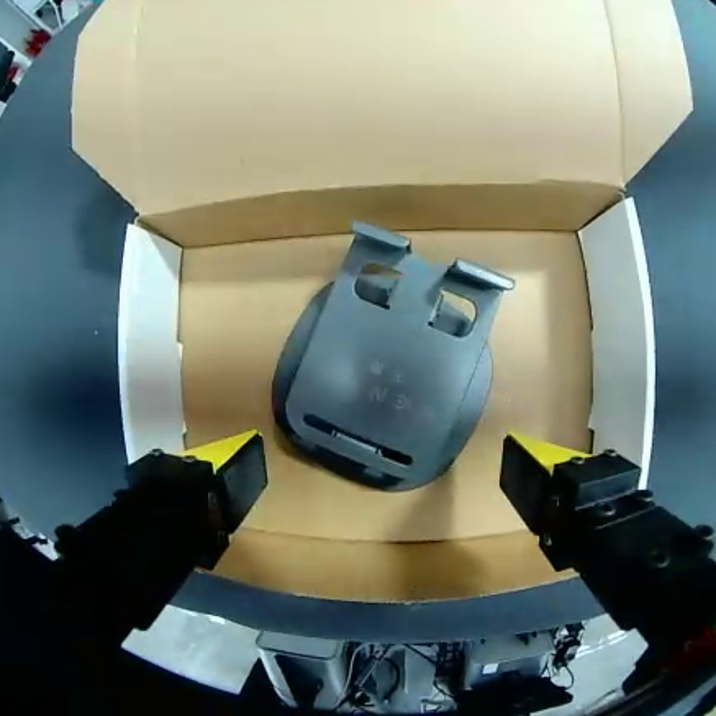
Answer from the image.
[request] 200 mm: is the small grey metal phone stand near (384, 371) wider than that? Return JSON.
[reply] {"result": false}
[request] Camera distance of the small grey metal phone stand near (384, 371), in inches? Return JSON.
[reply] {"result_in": 4.5}
